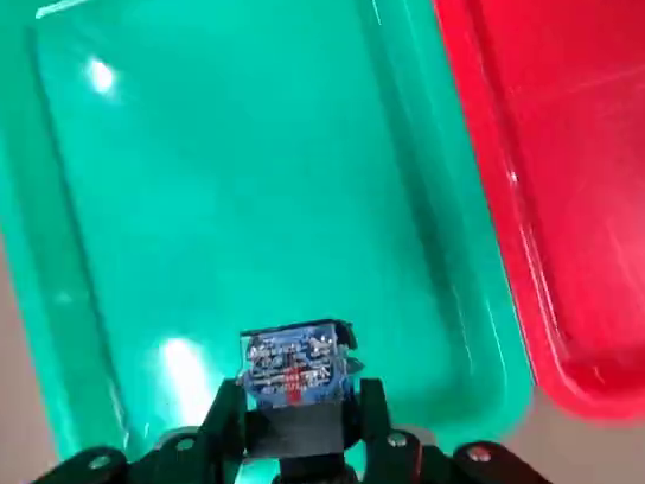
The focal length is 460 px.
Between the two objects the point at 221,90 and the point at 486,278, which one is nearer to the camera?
the point at 486,278

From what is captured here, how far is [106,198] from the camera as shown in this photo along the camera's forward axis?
0.290m

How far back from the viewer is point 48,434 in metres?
0.299

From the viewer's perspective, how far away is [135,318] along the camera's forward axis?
0.947 ft

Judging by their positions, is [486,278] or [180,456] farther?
[486,278]

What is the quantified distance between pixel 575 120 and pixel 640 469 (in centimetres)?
19.9

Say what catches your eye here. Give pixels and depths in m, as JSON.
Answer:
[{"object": "green tray", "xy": [223, 174], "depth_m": 0.279}]

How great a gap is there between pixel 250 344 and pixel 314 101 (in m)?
0.169

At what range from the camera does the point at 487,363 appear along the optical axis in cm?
24.6

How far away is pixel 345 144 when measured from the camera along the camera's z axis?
0.269 meters

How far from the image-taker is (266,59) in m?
0.274

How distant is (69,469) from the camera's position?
3.95 inches

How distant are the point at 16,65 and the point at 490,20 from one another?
0.940 feet

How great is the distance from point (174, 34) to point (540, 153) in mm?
229

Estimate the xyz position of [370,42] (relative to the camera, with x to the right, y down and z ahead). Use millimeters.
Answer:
(28, -117, 265)

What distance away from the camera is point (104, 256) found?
0.953 ft

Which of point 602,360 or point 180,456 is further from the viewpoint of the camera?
point 602,360

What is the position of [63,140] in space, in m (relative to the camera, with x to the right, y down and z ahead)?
(-0.165, -0.065, 0.292)
